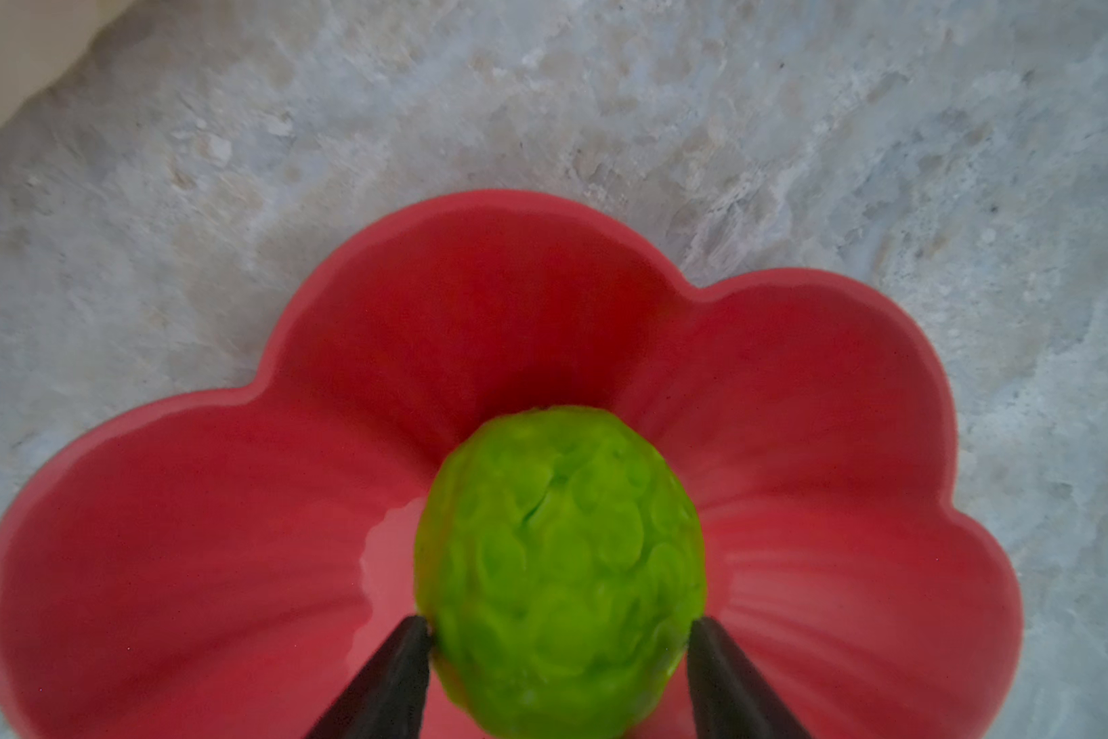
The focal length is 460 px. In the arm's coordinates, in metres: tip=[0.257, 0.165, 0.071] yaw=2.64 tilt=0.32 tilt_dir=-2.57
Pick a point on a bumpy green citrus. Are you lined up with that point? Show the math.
Bumpy green citrus: at (560, 574)
Where the gripper would land: (569, 643)
Offset right in the picture ≈ -0.002 m
Offset up in the picture ≈ 0.016 m
Picture right, in the arm's axes = (cos(yaw), sin(yaw)) = (cos(2.64), sin(2.64)) = (-0.877, 0.481)
Picture up, in the arm's axes = (-sin(yaw), cos(yaw)) = (-0.481, -0.877)
Move = offset right × picture right + offset up × picture up = -0.002 × (-0.877, 0.481) + 0.016 × (-0.481, -0.877) = (-0.006, -0.015) m
New position = tip + move = (0.257, 0.165) + (-0.006, -0.015) = (0.251, 0.150) m
Distance to move = √((-0.006)² + (-0.015)²) = 0.016 m
Lined up (within 0.02 m)? 0.016 < 0.02, so yes
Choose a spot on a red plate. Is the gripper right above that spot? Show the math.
Red plate: at (154, 540)
Where the gripper would land: (569, 643)
Offset right in the picture ≈ -0.088 m
Offset up in the picture ≈ 0.017 m
Picture right, in the arm's axes = (cos(yaw), sin(yaw)) = (cos(2.64), sin(2.64)) = (-0.877, 0.481)
Picture up, in the arm's axes = (-sin(yaw), cos(yaw)) = (-0.481, -0.877)
Move = offset right × picture right + offset up × picture up = -0.088 × (-0.877, 0.481) + 0.017 × (-0.481, -0.877) = (0.069, -0.057) m
New position = tip + move = (0.257, 0.165) + (0.069, -0.057) = (0.326, 0.108) m
Distance to move = √(0.069² + (-0.057)²) = 0.089 m
Lined up (within 0.02 m)? 0.089 ≥ 0.02, so no
